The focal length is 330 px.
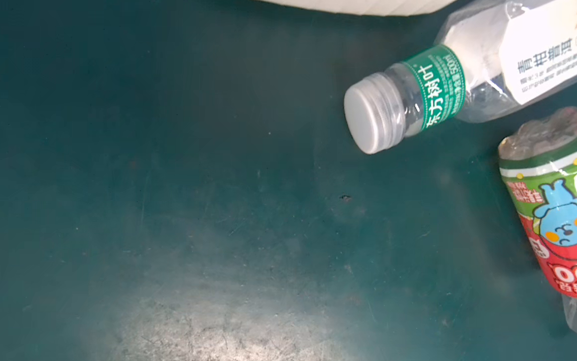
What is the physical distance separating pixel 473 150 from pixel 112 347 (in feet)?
0.910

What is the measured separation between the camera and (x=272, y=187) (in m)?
0.215

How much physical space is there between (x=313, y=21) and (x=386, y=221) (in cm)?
13.1

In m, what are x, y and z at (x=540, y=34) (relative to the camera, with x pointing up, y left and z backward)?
(0.070, -0.132, -0.186)

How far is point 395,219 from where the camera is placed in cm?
23.9

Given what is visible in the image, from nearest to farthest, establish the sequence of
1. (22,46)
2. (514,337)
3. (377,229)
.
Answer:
(22,46), (377,229), (514,337)

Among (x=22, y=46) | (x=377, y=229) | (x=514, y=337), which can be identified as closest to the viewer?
(x=22, y=46)

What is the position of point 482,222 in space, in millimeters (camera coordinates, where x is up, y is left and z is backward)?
(-32, -152, -259)

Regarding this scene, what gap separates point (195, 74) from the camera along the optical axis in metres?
0.201

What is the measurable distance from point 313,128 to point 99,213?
0.136m

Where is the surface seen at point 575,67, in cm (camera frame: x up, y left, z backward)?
(5.7, -15.9, -19.4)

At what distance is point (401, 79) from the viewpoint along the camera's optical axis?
194 mm

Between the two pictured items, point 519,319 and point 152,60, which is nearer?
point 152,60

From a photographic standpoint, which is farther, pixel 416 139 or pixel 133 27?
pixel 416 139

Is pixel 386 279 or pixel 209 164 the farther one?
pixel 386 279

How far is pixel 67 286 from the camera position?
0.186 meters

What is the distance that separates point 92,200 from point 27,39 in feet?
0.263

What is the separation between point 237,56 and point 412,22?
11.8 centimetres

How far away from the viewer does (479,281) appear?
26.1 centimetres

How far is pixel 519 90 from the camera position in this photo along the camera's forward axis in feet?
0.638

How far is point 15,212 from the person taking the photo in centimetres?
17.9

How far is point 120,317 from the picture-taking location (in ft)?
0.634

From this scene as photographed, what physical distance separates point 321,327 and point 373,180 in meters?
0.104
